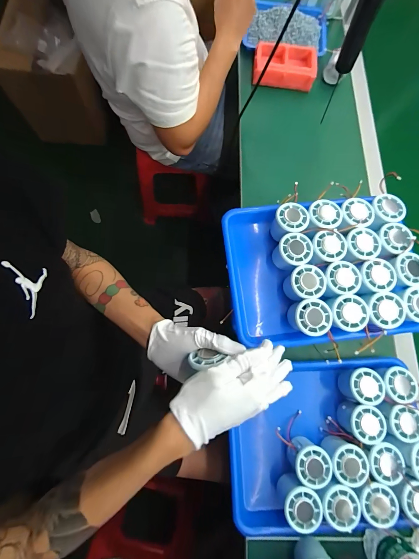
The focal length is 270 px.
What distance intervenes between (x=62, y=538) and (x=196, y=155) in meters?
0.856

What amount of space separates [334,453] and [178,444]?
0.299 meters

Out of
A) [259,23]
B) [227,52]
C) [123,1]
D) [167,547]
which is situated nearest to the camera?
[123,1]

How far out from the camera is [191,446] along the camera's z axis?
295 millimetres

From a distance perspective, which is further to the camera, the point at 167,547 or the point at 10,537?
the point at 167,547

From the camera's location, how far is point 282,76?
0.627 meters

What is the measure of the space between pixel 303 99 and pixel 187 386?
0.768 m

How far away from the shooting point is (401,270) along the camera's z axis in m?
0.446

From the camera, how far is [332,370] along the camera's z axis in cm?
52.6

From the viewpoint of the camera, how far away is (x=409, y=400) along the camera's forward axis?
0.461 m

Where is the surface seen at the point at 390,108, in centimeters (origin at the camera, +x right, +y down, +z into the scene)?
(72.4, -68.8, 104.3)

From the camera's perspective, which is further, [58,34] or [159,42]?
[58,34]

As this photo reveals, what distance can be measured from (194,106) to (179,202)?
62.4 cm

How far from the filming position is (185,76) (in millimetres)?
521

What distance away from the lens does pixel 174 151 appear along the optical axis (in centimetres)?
67.1

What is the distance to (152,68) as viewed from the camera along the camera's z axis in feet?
1.549

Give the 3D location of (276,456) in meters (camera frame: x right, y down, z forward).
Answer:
(0.118, 0.310, 0.493)

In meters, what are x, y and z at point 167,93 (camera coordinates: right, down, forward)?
(-0.086, -0.381, 0.522)

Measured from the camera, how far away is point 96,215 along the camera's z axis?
1.359 m

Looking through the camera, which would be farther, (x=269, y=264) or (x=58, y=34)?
(x=58, y=34)

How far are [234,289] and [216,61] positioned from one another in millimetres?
537

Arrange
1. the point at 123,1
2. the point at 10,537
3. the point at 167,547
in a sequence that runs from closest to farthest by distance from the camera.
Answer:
the point at 10,537 → the point at 123,1 → the point at 167,547

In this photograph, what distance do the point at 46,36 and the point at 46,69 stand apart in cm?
16.6
